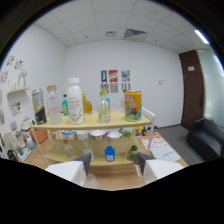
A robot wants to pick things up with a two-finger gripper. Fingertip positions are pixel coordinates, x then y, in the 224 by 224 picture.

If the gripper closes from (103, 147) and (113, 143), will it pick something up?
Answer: Yes

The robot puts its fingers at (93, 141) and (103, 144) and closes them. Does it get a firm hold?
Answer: No

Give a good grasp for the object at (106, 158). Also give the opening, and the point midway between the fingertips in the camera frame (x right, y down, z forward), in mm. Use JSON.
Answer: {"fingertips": [[101, 146], [116, 146]], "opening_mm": 57, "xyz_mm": [-11, 127, 307]}

